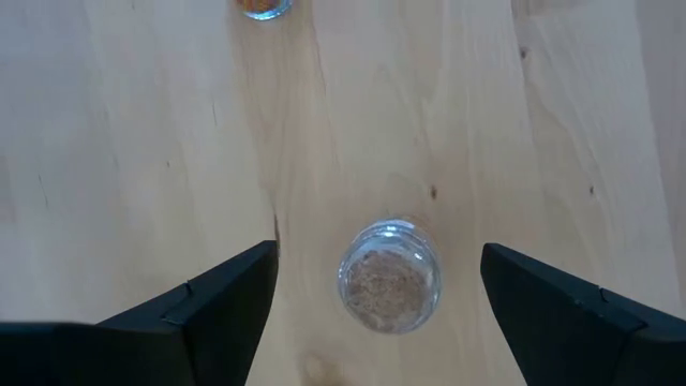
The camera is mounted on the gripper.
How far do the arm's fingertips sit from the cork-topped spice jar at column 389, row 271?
1.4 cm
